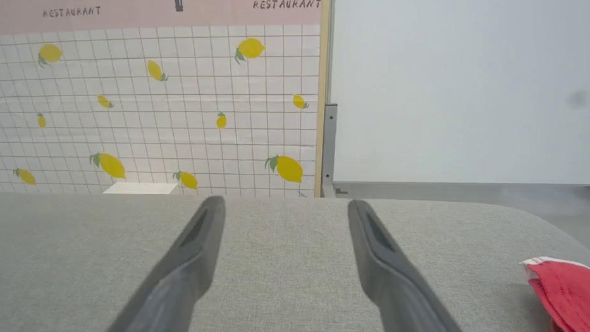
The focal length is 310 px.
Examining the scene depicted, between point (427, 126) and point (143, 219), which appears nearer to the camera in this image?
point (143, 219)

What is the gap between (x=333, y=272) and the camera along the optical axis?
316 mm

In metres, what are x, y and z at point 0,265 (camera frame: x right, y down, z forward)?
(-0.319, 0.108, 0.309)

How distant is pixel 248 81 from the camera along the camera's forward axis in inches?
34.62

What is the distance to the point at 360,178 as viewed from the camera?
1149 mm

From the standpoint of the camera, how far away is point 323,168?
1.01m

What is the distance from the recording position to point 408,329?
6.7 centimetres

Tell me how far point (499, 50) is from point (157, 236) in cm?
107.1

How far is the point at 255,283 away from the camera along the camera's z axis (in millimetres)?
297

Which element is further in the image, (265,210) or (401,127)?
(401,127)

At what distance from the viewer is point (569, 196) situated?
46.77 inches

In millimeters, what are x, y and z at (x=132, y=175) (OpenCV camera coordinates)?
(-536, 31, 1005)

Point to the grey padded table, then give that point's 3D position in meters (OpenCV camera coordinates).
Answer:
(29, 305), at (-0.243, 0.128, 0.262)

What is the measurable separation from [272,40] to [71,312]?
0.76 meters

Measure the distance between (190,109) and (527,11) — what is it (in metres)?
1.01

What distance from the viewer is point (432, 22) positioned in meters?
0.94

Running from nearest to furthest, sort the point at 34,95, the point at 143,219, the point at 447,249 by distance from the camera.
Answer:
1. the point at 447,249
2. the point at 143,219
3. the point at 34,95

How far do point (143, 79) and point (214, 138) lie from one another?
0.26 meters

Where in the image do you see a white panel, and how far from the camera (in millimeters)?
(490,65), 986 millimeters
